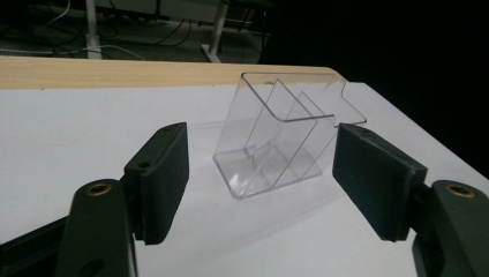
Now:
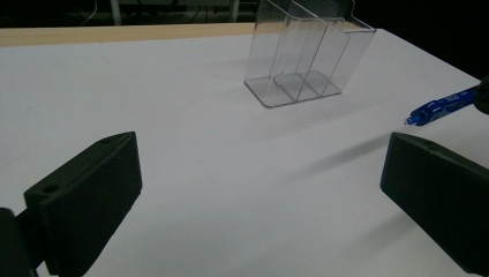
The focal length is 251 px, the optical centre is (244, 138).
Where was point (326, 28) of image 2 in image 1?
[315, 125]
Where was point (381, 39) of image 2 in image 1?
[361, 96]
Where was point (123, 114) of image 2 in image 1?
[45, 212]
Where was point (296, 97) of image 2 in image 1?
[274, 183]
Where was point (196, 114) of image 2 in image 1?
hidden
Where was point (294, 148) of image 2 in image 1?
[264, 264]
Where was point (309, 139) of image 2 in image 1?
[283, 247]
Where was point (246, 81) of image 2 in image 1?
[216, 156]
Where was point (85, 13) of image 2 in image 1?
[57, 8]
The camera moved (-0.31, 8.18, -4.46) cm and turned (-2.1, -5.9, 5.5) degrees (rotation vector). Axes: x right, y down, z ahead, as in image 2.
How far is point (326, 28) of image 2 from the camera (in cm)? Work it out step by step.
Match in image 1: (315, 125)
Lens distortion: small
Corrected for the turn = (315, 125) rotated by (2.1, 5.9, -5.5) degrees = (342, 107)
Parallax in y = 107 - 28 = 79 px
Pixels from centre = 107 - 138 = -31 px
Depth = (focal length × move down - pixels from centre × move ahead) / parallax = (251 × 8.18 - (-31) × (-4.46)) / 79 = (2053.18 - 138.26) / 79 = 1914.92 / 79 = 24.2 cm
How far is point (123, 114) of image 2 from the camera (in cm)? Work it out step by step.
Match in image 1: (45, 212)
Lens distortion: small
Corrected for the turn = (45, 212) rotated by (2.1, 5.9, -5.5) degrees = (93, 213)
Parallax in y = 213 - 114 = 99 px
Pixels from centre = 213 - 138 = 75 px
Depth = (focal length × move down - pixels from centre × move ahead) / parallax = (251 × 8.18 - 75 × (-4.46)) / 99 = (2053.18 - (-334.5)) / 99 = 2387.68 / 99 = 24.1 cm
